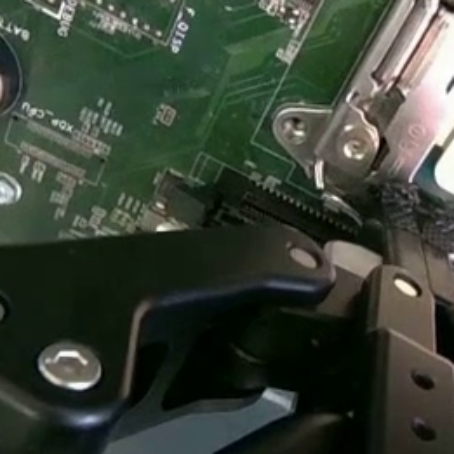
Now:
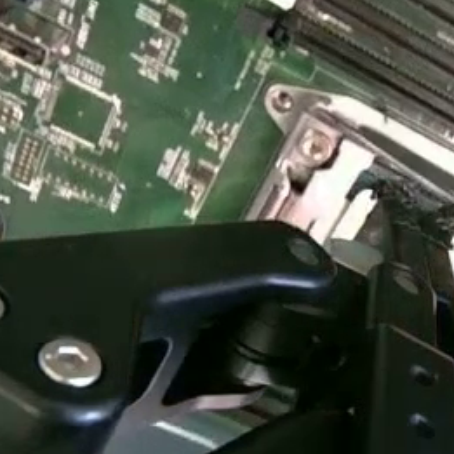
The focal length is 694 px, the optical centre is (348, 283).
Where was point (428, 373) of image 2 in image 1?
on the gripper
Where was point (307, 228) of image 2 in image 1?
out of view
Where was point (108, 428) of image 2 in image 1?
on the gripper
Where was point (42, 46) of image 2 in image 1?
out of view
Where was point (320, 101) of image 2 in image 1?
out of view
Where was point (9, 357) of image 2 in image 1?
on the gripper
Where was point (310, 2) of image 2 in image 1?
out of view
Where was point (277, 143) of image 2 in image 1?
out of view
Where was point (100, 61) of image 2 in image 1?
out of view
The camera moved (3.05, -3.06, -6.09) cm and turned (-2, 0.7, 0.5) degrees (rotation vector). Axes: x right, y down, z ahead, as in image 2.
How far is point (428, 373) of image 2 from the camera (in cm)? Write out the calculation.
Match in image 1: it moves with the camera, so can't triangulate
Depth by eye: about 9.4 cm
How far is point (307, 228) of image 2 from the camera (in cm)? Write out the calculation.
Match in image 1: out of view, so can't triangulate
Depth by eye: about 19.2 cm
